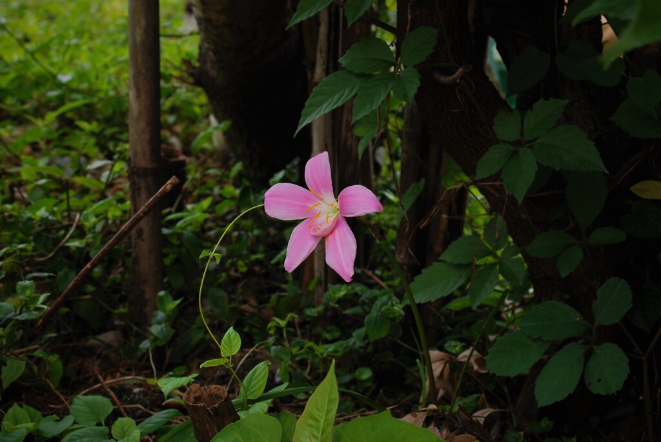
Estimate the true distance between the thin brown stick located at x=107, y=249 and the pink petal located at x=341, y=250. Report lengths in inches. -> 11.2 in
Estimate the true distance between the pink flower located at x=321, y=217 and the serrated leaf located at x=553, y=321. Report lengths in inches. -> 8.3 in
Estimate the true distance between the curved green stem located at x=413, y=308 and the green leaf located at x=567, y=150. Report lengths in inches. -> 6.1 in
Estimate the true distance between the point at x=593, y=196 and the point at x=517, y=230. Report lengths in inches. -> 3.6 in
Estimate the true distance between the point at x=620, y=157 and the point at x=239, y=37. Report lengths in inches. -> 17.6 in
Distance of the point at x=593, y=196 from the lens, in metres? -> 0.703 m
